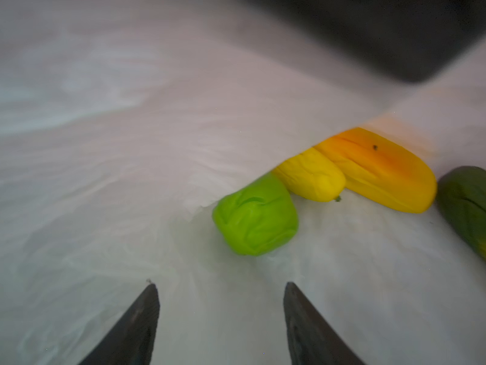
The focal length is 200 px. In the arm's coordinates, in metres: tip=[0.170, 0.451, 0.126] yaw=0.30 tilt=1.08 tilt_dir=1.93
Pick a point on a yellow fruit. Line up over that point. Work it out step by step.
Yellow fruit: pixel (309, 179)
Where the gripper would land: (231, 312)
Gap right in the image ≈ 0.084 m
Gap up in the image ≈ 0.101 m
Image right, in the arm's axes = (cos(yaw), sin(yaw)) = (cos(0.30), sin(0.30)) = (0.955, 0.296)
Image up, in the arm's axes = (-sin(yaw), cos(yaw)) = (-0.296, 0.955)
Move = gap right · image right + gap up · image up = 0.084 · (0.955, 0.296) + 0.101 · (-0.296, 0.955) = (0.050, 0.121) m
Goal = tip + move = (0.170, 0.451) + (0.050, 0.121) = (0.220, 0.572) m
Distance to move = √(0.050² + 0.121²) = 0.131 m
Lined up already (within 0.02 m)? 0.131 ≥ 0.02, so no
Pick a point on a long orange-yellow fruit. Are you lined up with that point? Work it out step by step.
Long orange-yellow fruit: pixel (380, 170)
Where the gripper would land: (231, 312)
Gap right in the image ≈ 0.149 m
Gap up in the image ≈ 0.102 m
Image right, in the arm's axes = (cos(yaw), sin(yaw)) = (cos(0.30), sin(0.30)) = (0.955, 0.296)
Image up, in the arm's axes = (-sin(yaw), cos(yaw)) = (-0.296, 0.955)
Move = gap right · image right + gap up · image up = 0.149 · (0.955, 0.296) + 0.102 · (-0.296, 0.955) = (0.112, 0.142) m
Goal = tip + move = (0.170, 0.451) + (0.112, 0.142) = (0.282, 0.593) m
Distance to move = √(0.112² + 0.142²) = 0.181 m
Lined up (within 0.02 m)? 0.181 ≥ 0.02, so no
